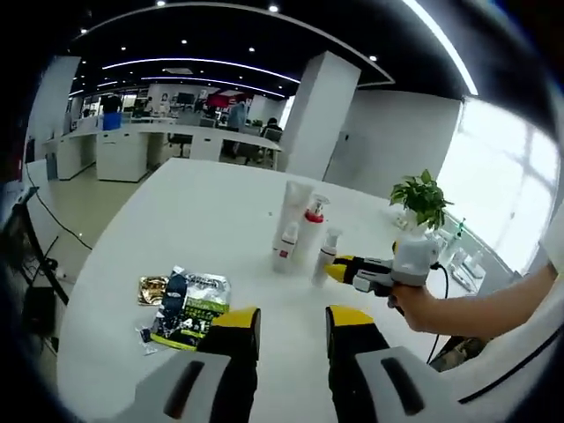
Q: what depth is the spot at 301,133 at
(A) 8 feet (B) 5 feet
A: A
Q: How far does the spot at 197,276 sit from the spot at 364,115?
(A) 6 feet (B) 12 feet
A: B
Q: Farther one, the spot at 197,276 or the spot at 364,115?
(A) the spot at 364,115 (B) the spot at 197,276
A: A
Q: Which of the spot at 319,300 and the spot at 170,302 is the camera farther from?
(A) the spot at 170,302 (B) the spot at 319,300
A: B
Q: From this vantage point, how far off is the spot at 395,115?
(A) 12 feet (B) 8 feet
A: B
